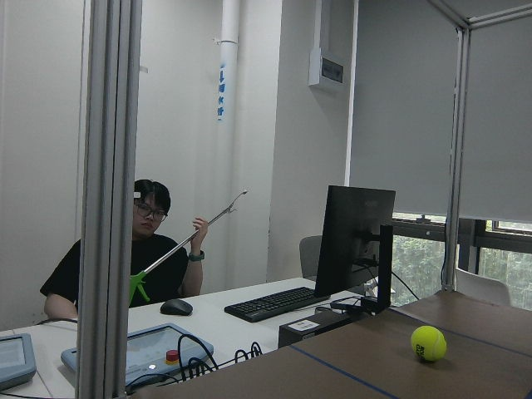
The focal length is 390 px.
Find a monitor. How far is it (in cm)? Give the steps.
Pixel: (357, 237)
Endpoints: (353, 287), (362, 188)
Size in pixels = √((362 − 353)² + (287 − 188)²) = 99 px
Actual size ≈ 32.1 cm
Distance = focal length × actual size / size in pixels = 390 × 32.1 / 99 = 126.5 cm
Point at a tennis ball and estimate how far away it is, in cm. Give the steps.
Pixel: (427, 340)
Endpoints: (411, 343), (445, 343)
Size in pixels = 445 − 411 = 34 px
Actual size ≈ 6.7 cm
Distance = focal length × actual size / size in pixels = 390 × 6.7 / 34 = 76.9 cm
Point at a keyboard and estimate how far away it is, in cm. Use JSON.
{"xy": [267, 307], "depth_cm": 133.5}
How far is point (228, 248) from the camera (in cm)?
274.3
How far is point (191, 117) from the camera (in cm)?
273.4
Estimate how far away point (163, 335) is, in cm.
102.1
